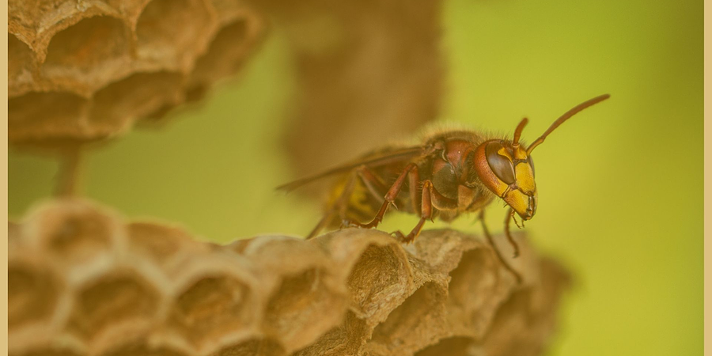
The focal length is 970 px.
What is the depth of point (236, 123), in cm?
10.6
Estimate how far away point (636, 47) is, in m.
0.085
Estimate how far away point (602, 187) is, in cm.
8.8
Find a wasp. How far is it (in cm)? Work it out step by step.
Location: (438, 179)
Opposite edges: (279, 189), (607, 96)
Size in the image = sqrt((607 - 279)^2 + (189 - 96)^2) = 341 px
Real size: about 2.8 cm
Distance = focal length * real size / size in the image = 970 * 2.8 / 341 = 8.0 cm
